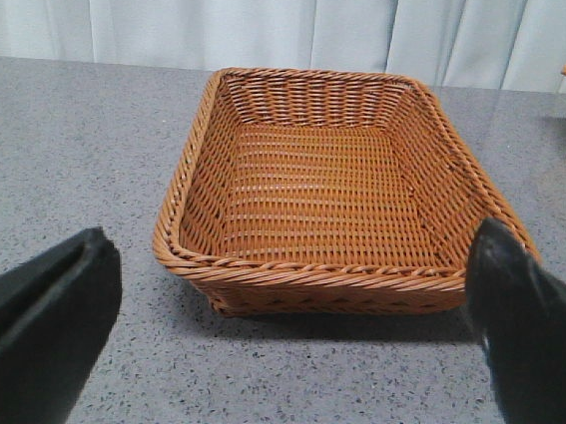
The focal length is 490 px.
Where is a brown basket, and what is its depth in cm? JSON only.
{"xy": [327, 192], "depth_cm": 45.1}
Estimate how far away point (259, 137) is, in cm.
53.5
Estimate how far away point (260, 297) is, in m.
0.302
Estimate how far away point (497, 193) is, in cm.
37.2
